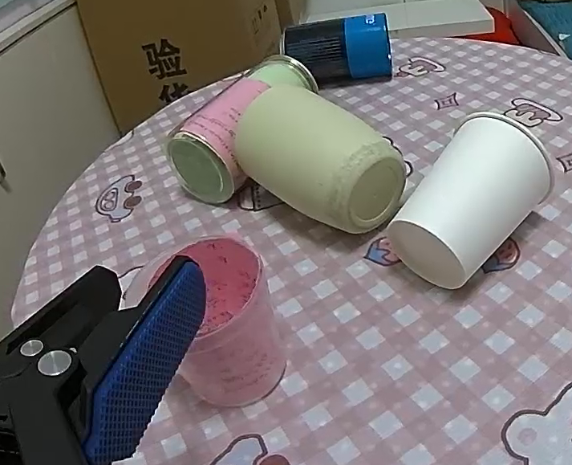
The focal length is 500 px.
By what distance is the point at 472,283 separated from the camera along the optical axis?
0.271m

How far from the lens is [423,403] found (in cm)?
22.5

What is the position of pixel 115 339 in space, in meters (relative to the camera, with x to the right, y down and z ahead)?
(-0.033, 0.022, 0.091)

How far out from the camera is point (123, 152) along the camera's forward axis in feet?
1.628

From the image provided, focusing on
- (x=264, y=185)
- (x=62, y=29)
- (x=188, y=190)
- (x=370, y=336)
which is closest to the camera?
(x=370, y=336)

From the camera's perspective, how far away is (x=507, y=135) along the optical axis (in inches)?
10.04

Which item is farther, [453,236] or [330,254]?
[330,254]

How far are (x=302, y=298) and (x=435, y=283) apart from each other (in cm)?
7.9

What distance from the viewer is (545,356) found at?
22.1cm

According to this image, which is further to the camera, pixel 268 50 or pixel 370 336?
pixel 268 50

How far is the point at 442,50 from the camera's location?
1.688 feet

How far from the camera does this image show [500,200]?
248 millimetres

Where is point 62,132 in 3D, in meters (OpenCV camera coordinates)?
(-0.553, -0.211, 1.112)

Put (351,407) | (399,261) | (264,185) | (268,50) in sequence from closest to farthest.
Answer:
(351,407) → (399,261) → (264,185) → (268,50)

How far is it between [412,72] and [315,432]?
0.390 meters

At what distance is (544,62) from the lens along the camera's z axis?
0.442 meters

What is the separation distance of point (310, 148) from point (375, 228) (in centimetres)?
7.1

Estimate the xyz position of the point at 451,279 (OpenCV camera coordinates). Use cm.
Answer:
(8.7, 2.7, 25.6)

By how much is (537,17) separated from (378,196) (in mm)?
1298

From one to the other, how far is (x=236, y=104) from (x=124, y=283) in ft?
0.523

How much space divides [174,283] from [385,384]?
163 mm

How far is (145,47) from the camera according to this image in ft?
3.743

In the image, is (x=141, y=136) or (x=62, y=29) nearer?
(x=141, y=136)
